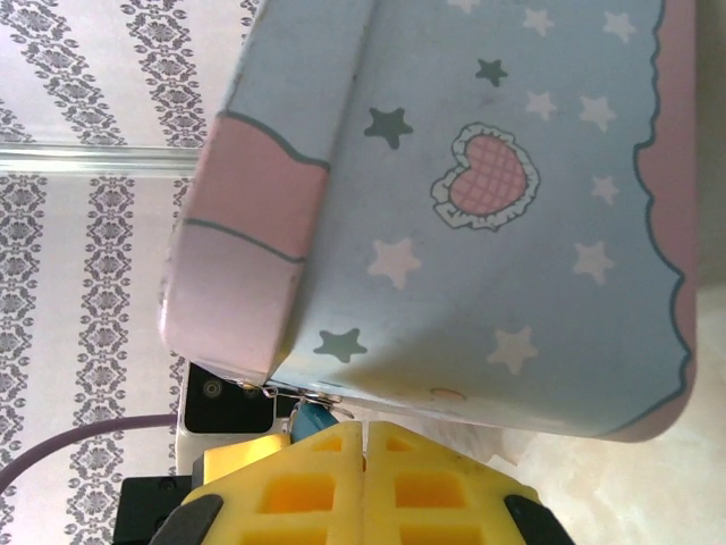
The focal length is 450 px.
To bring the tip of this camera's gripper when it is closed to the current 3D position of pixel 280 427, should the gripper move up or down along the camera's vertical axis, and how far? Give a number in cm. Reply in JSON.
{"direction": "down", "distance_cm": 3.6}

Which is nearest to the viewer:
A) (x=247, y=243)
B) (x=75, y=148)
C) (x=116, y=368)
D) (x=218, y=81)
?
(x=247, y=243)

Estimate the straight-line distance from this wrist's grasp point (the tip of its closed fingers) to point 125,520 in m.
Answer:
0.124

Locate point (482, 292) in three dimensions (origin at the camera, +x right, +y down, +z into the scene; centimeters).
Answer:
(1.8, 0.2, 6.9)

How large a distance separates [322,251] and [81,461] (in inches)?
29.64

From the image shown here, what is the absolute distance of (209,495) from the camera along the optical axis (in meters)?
0.064

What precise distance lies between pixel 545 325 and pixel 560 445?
99mm

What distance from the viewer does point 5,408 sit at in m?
0.639

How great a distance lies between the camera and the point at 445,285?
2.70 inches

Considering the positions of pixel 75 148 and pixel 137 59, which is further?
pixel 75 148

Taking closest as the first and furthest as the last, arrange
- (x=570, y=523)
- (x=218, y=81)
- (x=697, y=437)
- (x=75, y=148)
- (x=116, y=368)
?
(x=697, y=437) < (x=570, y=523) < (x=218, y=81) < (x=116, y=368) < (x=75, y=148)

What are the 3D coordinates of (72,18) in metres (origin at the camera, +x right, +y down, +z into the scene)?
(-0.337, -0.299, 0.512)

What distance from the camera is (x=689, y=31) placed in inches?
3.47

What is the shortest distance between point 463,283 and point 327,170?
0.088 ft

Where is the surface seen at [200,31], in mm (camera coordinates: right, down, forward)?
(-201, -303, 545)

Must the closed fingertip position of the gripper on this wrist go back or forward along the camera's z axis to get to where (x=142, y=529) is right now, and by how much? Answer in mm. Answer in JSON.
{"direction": "forward", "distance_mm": 68}

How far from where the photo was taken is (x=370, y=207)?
6.8 cm

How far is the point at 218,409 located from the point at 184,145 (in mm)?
683

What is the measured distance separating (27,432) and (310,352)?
0.768m

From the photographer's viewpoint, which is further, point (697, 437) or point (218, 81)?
point (218, 81)

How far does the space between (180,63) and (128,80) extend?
83 mm

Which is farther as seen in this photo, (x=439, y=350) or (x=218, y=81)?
(x=218, y=81)

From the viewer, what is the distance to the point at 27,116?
660mm

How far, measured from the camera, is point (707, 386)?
0.098 meters

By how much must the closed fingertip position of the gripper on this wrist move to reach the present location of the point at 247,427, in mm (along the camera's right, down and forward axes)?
(-54, 34, 111)

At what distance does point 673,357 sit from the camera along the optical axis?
71mm

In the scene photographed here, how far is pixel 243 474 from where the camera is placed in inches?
2.78
